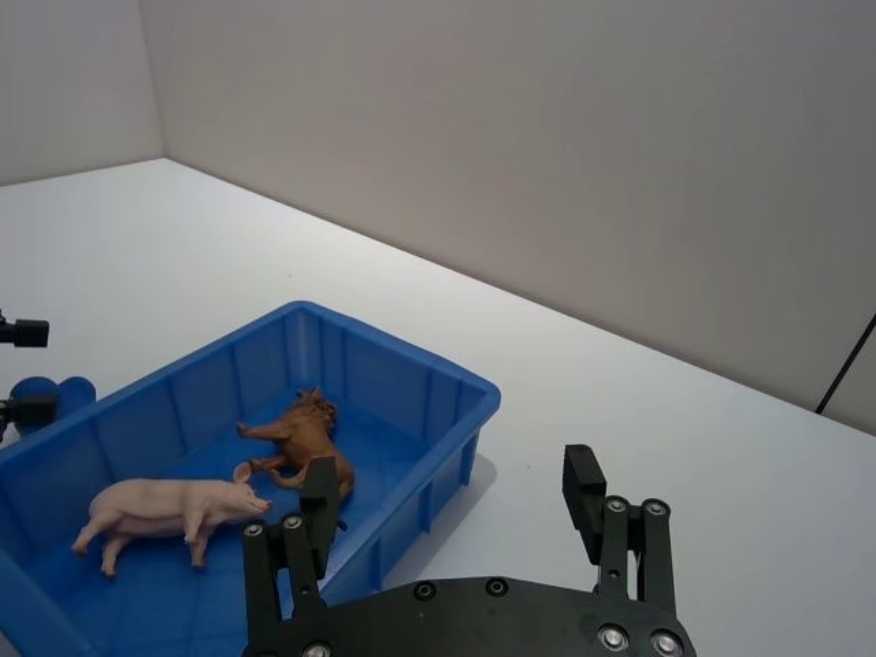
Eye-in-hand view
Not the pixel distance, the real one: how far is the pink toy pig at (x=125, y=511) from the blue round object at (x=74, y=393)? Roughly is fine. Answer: Close to 13 centimetres.
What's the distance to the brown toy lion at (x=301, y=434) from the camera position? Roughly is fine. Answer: Around 35 centimetres.
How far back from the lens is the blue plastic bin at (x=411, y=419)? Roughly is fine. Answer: I'd say 39 centimetres.
